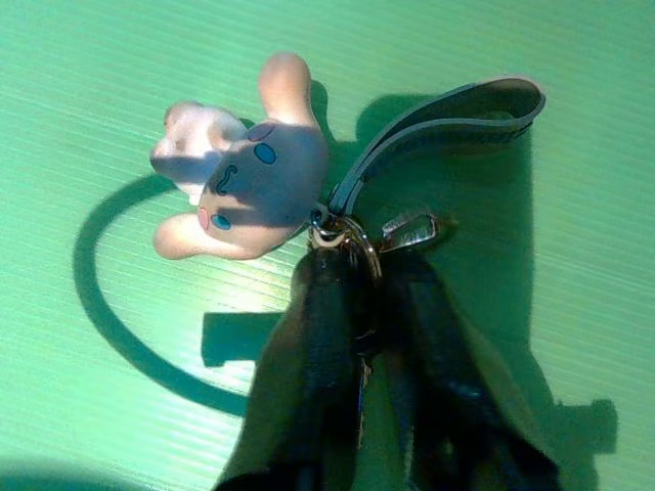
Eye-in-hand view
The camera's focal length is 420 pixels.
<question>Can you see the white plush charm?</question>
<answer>yes</answer>
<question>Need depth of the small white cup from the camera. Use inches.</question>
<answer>I'd need a view that shows the small white cup, and this one doesn't.</answer>
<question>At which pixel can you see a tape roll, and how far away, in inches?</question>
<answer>I don't see any tape roll in this image.</answer>
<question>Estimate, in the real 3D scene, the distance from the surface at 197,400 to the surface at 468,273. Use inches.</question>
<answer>About 2.8 inches.</answer>
